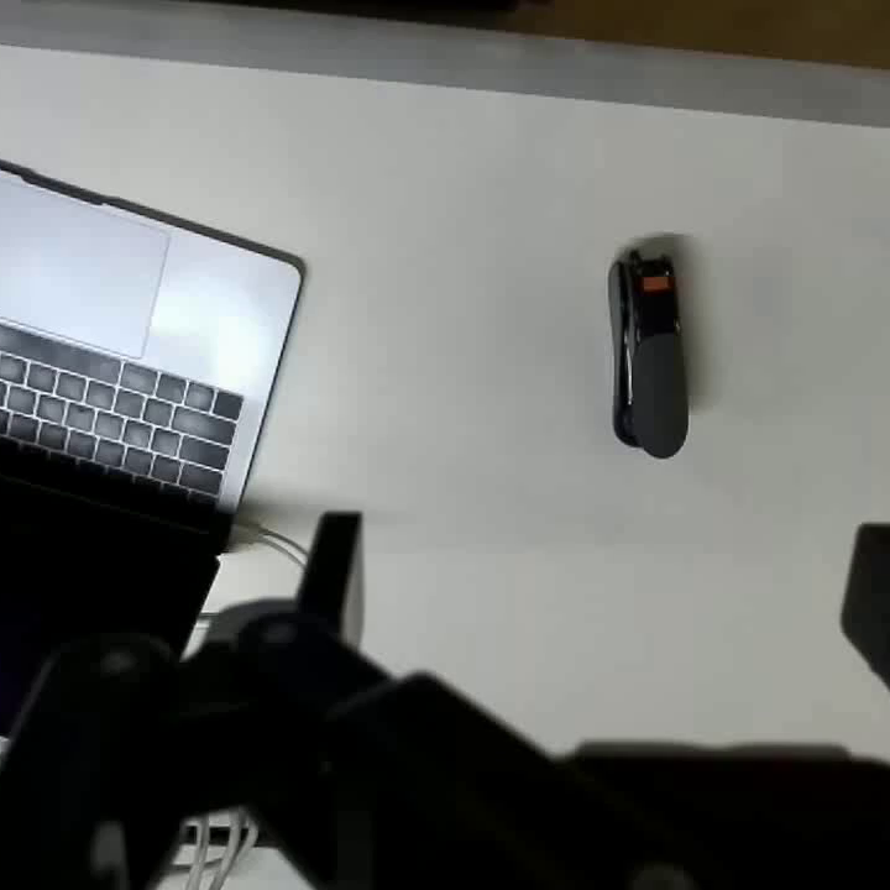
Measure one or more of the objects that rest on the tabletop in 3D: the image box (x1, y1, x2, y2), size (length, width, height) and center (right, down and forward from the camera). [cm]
black stapler: [608, 251, 689, 459]; [12.5, 4.2, 4.6]; [12.9, -6.1, 59.0] cm

